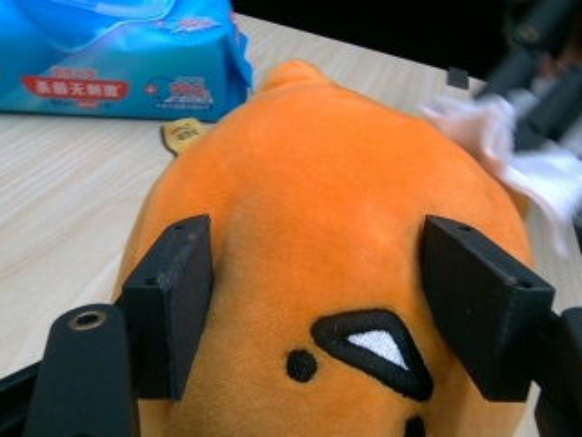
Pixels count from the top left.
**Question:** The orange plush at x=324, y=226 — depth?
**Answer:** approximately 0.090 metres

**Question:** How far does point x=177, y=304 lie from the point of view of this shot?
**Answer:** approximately 0.067 metres

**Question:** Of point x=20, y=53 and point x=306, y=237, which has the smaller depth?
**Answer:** point x=306, y=237

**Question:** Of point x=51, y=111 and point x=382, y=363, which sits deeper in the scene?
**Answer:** point x=51, y=111

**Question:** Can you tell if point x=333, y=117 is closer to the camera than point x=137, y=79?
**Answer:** yes

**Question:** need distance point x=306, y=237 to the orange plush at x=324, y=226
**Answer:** approximately 0.005 metres

